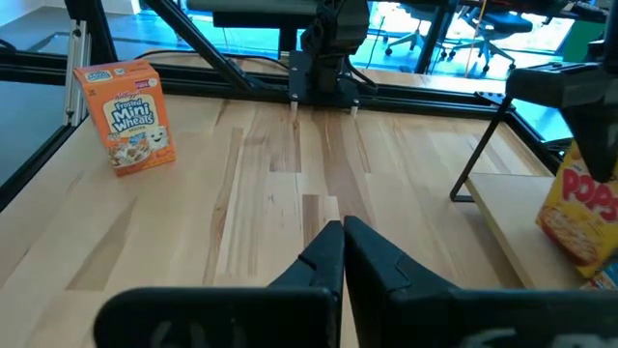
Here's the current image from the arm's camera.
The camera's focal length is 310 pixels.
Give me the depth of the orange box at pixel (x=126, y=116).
34.1 cm.
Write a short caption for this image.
A robot gripper faces a wooden table with small cereal boxes on either side.
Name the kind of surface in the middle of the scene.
A light wooden tabletop
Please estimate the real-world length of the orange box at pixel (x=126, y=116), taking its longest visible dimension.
12.5 cm.
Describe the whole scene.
A wooden tabletop with a black metal frame around it fills most of the view, with black gripper fingers at the bottom. An orange Frosted Mini Wheats box stands at the left, and a yellow Pops box is partly visible at the right by a raised wooden shelf. Behind the table are office chairs and a brightly lit floor.
